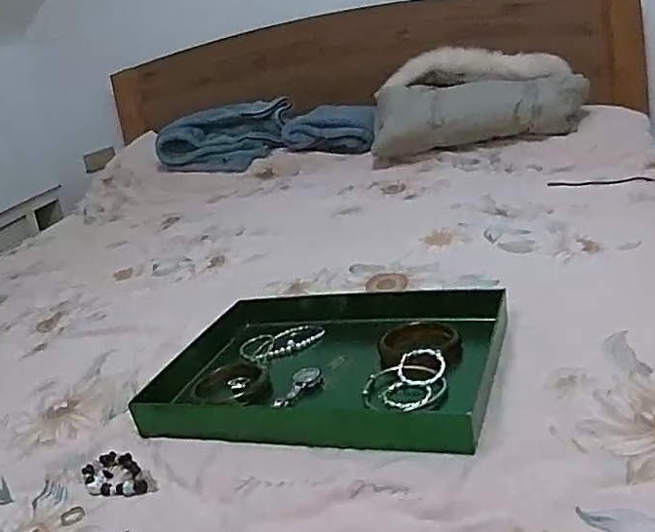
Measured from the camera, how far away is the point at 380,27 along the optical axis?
1.878 meters

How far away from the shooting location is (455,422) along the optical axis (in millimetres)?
385

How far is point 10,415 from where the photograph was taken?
59.8 centimetres

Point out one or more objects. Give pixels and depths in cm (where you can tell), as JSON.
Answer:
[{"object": "small ring", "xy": [71, 516]}, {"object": "dark beaded bracelet", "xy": [118, 478]}, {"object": "green tray", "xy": [305, 425], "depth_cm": 43.1}]

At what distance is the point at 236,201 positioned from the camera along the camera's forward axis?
1512mm

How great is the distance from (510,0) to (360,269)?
4.513 feet

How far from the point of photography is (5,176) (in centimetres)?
221.1

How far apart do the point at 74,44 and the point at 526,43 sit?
5.648 feet

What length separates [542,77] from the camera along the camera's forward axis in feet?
4.743

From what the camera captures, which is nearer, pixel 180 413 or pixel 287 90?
pixel 180 413

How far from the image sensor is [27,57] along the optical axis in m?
2.299

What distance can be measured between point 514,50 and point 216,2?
1038 mm

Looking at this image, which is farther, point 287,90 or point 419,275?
point 287,90

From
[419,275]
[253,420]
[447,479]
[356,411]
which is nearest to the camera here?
[447,479]

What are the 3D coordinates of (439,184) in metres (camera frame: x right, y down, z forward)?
(0.231, -0.179, 1.263)

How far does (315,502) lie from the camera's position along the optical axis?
1.211ft

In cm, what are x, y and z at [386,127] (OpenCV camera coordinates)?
(14.1, -36.1, 150.9)

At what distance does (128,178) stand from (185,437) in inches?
60.80
